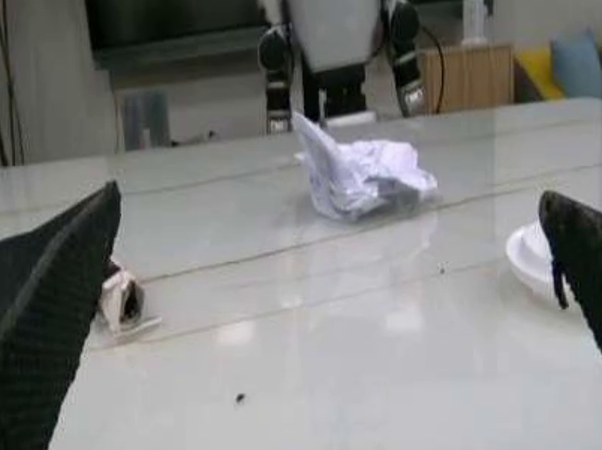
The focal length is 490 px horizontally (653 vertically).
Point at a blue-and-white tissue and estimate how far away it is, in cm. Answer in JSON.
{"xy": [360, 178], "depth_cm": 46.6}
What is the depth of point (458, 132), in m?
0.78
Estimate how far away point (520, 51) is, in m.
2.31
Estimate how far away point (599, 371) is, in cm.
24.2
